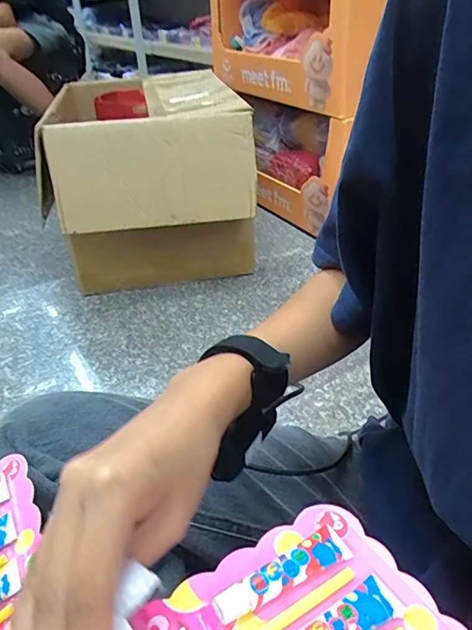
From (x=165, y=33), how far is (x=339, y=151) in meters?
1.169

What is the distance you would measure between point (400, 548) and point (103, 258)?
744 mm

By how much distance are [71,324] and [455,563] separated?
783 millimetres

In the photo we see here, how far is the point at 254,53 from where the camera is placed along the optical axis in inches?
46.58

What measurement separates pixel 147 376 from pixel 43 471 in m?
0.428

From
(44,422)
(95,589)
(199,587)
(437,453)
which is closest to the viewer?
(95,589)

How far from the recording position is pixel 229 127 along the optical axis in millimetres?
860

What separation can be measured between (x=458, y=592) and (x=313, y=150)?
3.354ft

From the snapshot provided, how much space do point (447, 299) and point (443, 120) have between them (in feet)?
0.289

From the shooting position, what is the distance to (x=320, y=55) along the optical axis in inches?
36.51

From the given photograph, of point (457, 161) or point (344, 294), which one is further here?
point (344, 294)

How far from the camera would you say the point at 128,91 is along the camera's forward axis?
117.7 cm

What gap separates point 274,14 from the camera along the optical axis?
119.1 cm

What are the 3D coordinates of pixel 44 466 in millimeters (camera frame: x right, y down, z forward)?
(-154, 121, 376)

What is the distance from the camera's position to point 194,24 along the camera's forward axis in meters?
1.633

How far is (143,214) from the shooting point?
33.15 inches

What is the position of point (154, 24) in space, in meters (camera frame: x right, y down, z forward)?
(-0.325, -1.165, 1.885)

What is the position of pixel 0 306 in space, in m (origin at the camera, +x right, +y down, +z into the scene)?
(-0.487, -0.017, 0.969)

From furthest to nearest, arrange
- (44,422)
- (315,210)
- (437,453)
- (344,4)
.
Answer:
(315,210) > (344,4) > (44,422) > (437,453)

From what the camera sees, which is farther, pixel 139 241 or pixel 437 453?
pixel 139 241

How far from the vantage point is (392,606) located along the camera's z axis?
0.712 ft

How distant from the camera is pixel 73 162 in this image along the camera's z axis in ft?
2.655

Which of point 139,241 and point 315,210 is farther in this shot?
point 315,210
